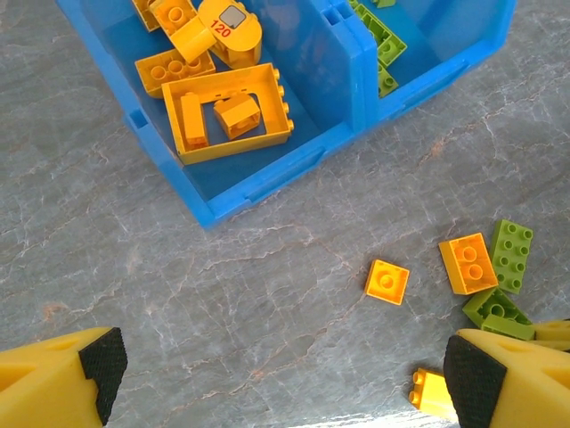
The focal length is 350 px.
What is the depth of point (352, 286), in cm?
31.6
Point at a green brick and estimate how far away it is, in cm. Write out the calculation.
Location: (509, 251)
Edge pixels: (501, 287), (515, 224)
Apparent size = √((515 - 501)² + (287 - 224)²) = 65 px
Physical size ≈ 6.1 cm
Depth = focal length × physical size / apparent size = 350 × 6.1 / 65 = 32.8 cm
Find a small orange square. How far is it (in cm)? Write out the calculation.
Location: (386, 281)
Edge pixels: (369, 276), (404, 288)
Apparent size = √((404 - 369)² + (288 - 276)²) = 37 px
Physical size ≈ 3.3 cm
Depth = focal length × physical size / apparent size = 350 × 3.3 / 37 = 31.2 cm
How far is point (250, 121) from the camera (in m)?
0.314
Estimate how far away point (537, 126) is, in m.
0.359
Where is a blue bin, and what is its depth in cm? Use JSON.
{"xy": [319, 45], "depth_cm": 25.6}
